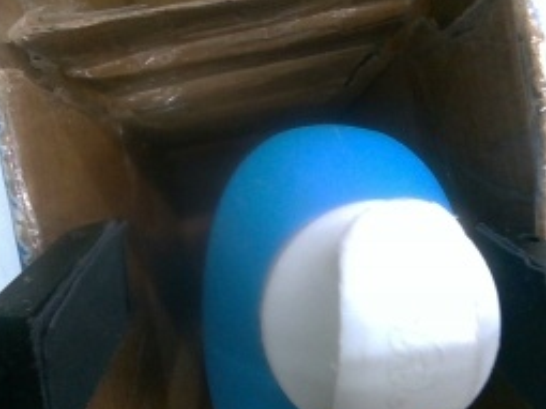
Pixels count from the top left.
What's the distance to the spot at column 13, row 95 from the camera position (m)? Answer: 0.089 m.
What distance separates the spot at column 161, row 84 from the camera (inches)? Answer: About 5.5 in from the camera.
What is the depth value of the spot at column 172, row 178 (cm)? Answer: About 23.7 cm.
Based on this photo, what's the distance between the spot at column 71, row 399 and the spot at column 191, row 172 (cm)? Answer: I'd say 18.5 cm.
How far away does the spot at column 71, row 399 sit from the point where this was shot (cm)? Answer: About 6.7 cm from the camera.
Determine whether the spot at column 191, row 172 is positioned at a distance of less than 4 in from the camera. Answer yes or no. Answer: no
